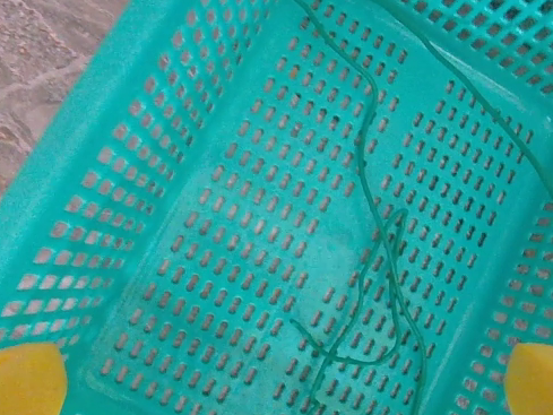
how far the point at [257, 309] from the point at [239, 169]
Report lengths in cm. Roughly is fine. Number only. 8
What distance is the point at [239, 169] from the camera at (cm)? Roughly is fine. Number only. 26
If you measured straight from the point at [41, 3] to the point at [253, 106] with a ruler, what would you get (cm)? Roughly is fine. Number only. 14
